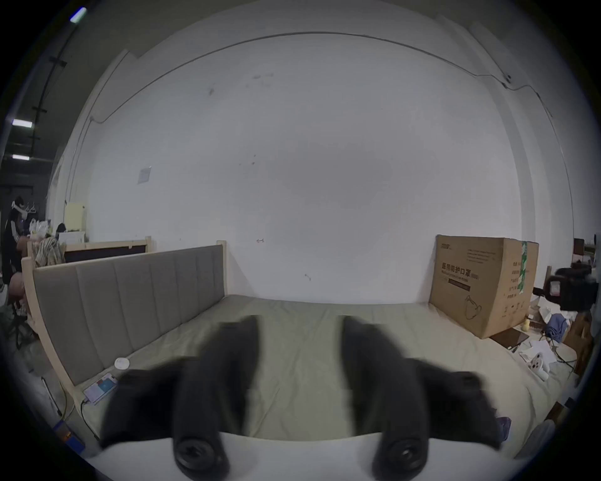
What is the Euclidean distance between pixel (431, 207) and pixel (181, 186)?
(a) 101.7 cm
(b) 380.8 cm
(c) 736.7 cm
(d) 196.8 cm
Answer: (d)
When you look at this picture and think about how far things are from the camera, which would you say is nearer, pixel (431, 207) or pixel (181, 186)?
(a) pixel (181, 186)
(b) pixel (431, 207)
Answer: (b)
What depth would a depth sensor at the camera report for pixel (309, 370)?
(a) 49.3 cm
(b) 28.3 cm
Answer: (a)
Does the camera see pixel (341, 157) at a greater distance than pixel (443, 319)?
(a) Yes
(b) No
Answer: (a)
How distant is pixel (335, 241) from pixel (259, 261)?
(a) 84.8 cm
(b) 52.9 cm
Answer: (b)
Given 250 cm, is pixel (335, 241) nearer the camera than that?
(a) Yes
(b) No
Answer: (a)
